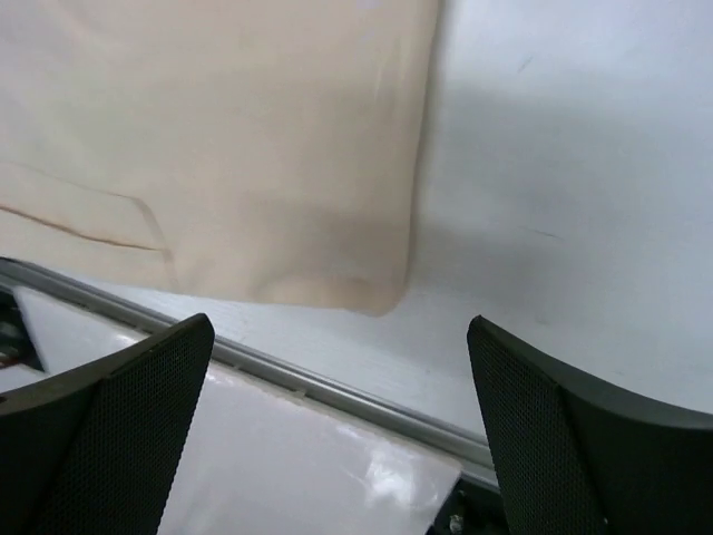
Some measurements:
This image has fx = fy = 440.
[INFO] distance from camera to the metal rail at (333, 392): 32.5 cm.
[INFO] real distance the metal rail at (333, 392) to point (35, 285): 28.7 cm.
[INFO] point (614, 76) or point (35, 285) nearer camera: Point (614, 76).
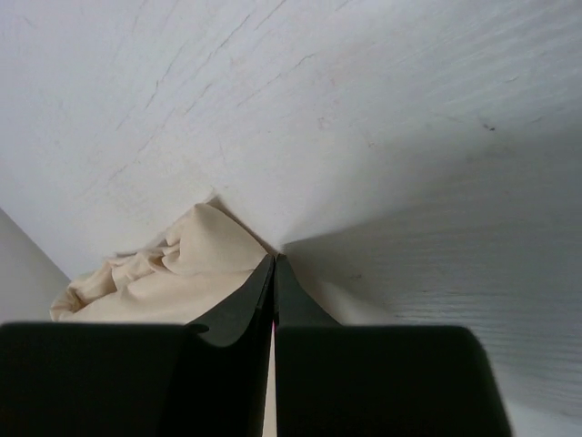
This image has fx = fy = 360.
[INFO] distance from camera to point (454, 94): 6.9 cm.
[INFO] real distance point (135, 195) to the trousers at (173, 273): 4.8 cm.
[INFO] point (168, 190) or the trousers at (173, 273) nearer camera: Point (168, 190).
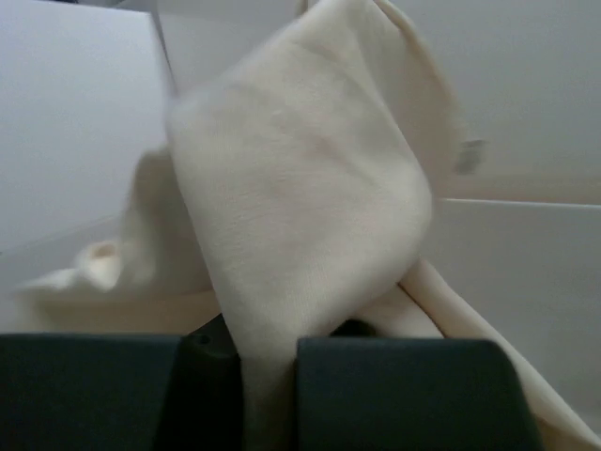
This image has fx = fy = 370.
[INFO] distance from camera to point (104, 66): 104.0 cm.
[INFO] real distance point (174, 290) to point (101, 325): 3.9 cm.
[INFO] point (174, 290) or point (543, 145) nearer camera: Point (174, 290).
